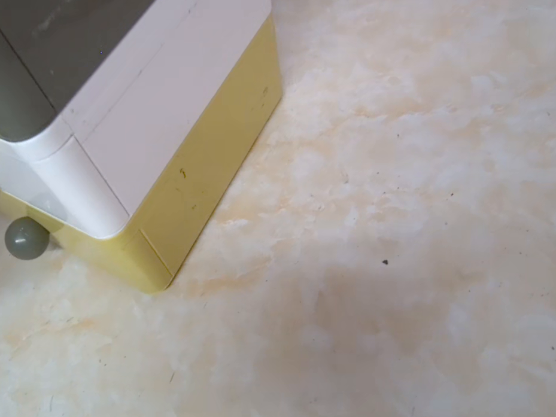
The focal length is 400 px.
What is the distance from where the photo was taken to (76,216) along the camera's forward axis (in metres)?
0.19

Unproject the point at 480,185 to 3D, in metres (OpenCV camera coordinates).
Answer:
(0.126, -0.013, 0.288)

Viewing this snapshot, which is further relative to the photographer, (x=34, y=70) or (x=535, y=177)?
(x=535, y=177)

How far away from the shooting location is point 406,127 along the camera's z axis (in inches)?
12.59

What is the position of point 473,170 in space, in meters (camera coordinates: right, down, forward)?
(0.124, -0.022, 0.294)

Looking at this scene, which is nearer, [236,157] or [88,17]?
[88,17]

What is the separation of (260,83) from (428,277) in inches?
6.57

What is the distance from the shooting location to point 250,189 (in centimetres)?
30.5

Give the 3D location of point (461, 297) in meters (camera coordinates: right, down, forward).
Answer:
(0.101, 0.048, 0.250)

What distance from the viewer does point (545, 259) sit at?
0.848 feet

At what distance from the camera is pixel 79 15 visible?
14.7 centimetres

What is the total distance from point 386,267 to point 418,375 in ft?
0.20

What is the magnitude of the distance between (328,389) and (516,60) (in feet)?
0.88

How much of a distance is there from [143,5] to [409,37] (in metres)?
0.26

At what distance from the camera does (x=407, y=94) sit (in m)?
0.34

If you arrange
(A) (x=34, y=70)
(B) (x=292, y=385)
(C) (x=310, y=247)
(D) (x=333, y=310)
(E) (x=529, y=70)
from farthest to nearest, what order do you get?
(E) (x=529, y=70)
(C) (x=310, y=247)
(D) (x=333, y=310)
(B) (x=292, y=385)
(A) (x=34, y=70)

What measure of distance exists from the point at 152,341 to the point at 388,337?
0.14 m

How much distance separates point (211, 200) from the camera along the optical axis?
28.2cm

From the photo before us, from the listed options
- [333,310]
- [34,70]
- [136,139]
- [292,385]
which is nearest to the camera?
[34,70]

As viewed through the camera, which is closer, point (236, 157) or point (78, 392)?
point (78, 392)

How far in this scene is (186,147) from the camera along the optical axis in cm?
23.7

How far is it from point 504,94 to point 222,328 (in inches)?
10.00

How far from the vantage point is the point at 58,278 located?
279mm
